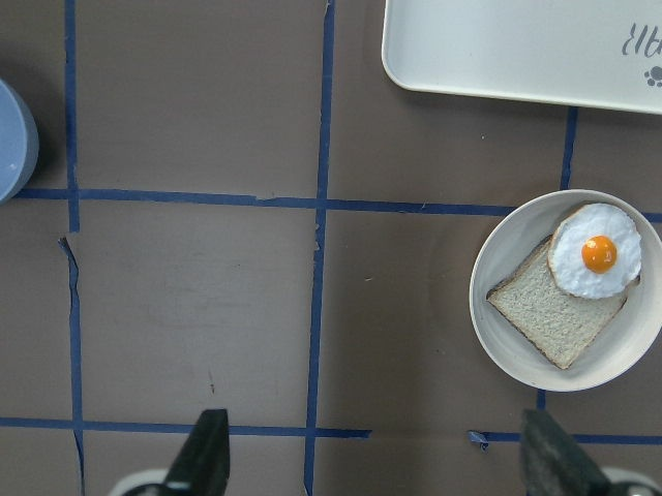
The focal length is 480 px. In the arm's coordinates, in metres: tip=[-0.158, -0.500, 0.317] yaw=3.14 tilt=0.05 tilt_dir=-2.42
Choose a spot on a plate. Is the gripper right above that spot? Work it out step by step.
Plate: at (622, 343)
Where the gripper would land: (337, 280)
Offset right in the picture ~ 0.289 m
Offset up in the picture ~ -0.072 m
Picture right, in the arm's axes = (cos(yaw), sin(yaw)) = (cos(3.14), sin(3.14)) = (-1.000, 0.002)
Picture up, in the arm's axes = (-sin(yaw), cos(yaw)) = (-0.002, -1.000)
Move = offset right * picture right + offset up * picture up = 0.289 * (-1.000, 0.002) + (-0.072) * (-0.002, -1.000) = (-0.289, 0.073) m
Target = tip + move = (-0.158, -0.500) + (-0.289, 0.073) = (-0.447, -0.427) m
Length of the move = sqrt((-0.289)**2 + 0.073**2) = 0.298 m
Lined up (within 0.02 m)? 0.298 >= 0.02, so no
